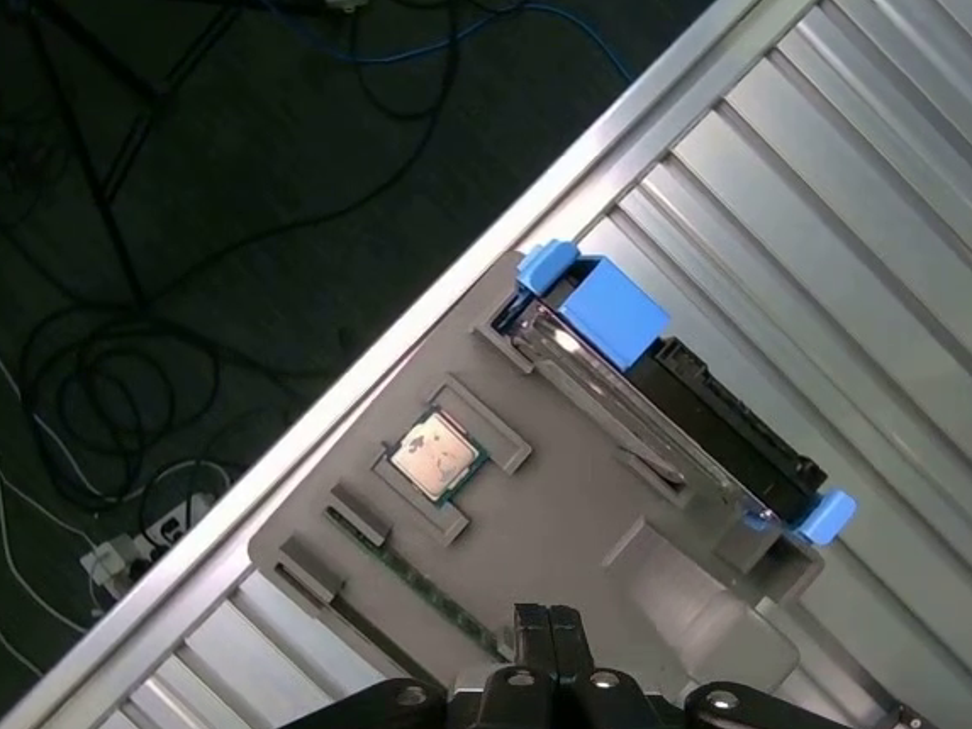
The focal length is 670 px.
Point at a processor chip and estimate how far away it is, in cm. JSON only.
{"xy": [435, 453], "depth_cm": 32.6}
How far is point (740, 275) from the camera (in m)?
0.35
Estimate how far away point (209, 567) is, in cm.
34.4
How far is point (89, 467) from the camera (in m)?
1.15
